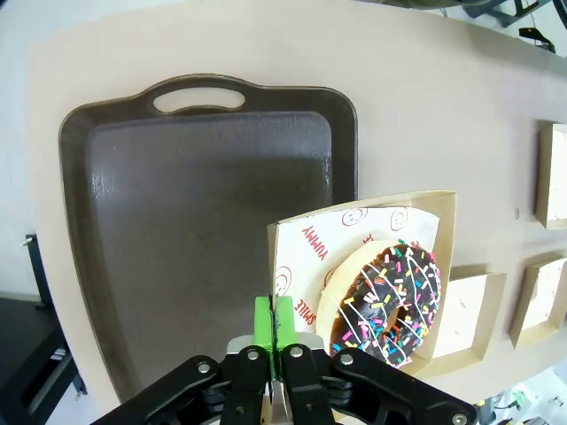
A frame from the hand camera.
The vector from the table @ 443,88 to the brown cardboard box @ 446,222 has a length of 21 centimeters.
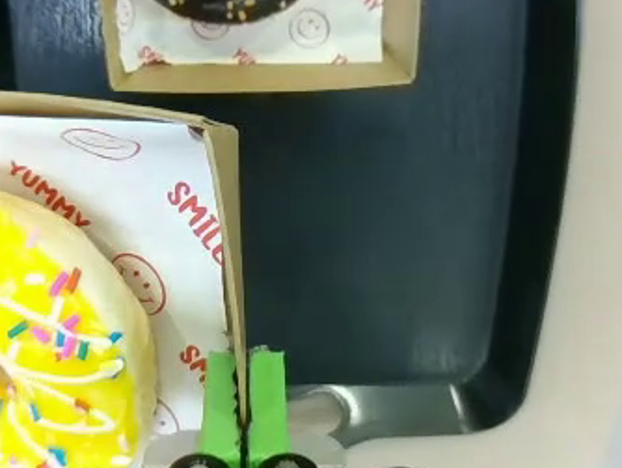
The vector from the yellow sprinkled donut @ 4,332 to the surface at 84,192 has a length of 4 centimeters.
